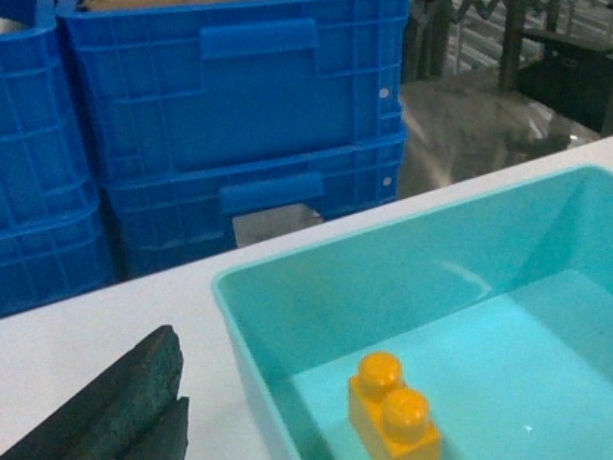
> Checking: how far is the blue box at (x=254, y=325) from my camera right now? Roughly is fine.
38 cm
> closer one? the spot at (x=274, y=22) / the spot at (x=450, y=291)
The spot at (x=450, y=291)
> How far into the scene is the spot at (x=382, y=151), counting from the camera? Roughly is fine.
64 cm
> Distance of the spot at (x=283, y=353) from the lens? Roughly is fine.
41 cm
> Let me check the distance from the blue box at (x=254, y=325) to the spot at (x=43, y=65). Roughly is fine.
26 cm
> Depth to the spot at (x=43, y=65), please. Roughly is fine.
47 cm
> What depth does the camera see the spot at (x=481, y=205) at? Roughly is fine.
42 cm
